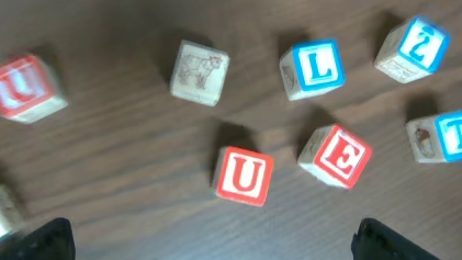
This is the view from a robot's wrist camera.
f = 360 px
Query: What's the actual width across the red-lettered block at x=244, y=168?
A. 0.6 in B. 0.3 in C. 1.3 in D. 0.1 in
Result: C.
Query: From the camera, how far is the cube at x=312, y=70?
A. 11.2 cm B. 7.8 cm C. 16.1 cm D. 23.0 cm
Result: D.
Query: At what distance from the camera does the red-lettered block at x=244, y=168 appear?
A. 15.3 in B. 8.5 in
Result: B.
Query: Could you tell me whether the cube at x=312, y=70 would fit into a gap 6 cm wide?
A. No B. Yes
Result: B.
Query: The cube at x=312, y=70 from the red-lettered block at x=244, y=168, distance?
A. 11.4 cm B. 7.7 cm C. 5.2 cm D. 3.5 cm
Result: B.
